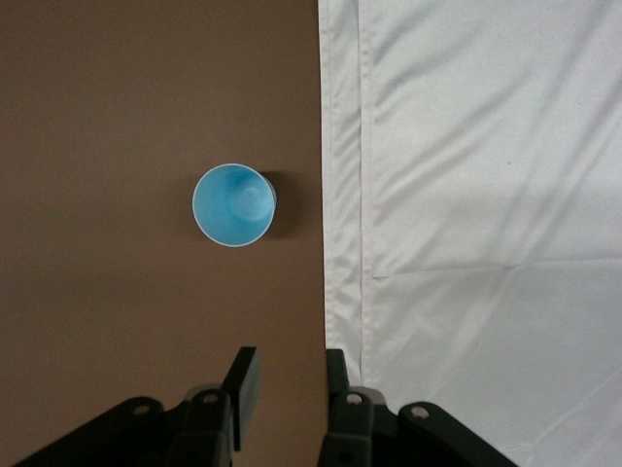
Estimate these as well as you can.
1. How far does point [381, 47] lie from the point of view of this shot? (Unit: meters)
0.389 meters
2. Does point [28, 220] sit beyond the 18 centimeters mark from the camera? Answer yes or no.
yes
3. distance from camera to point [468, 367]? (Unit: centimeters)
45.0 centimeters
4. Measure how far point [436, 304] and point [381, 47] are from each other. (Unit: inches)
11.3 inches
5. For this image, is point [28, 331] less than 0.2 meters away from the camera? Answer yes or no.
no
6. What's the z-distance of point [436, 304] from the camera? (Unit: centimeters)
43.7 centimeters
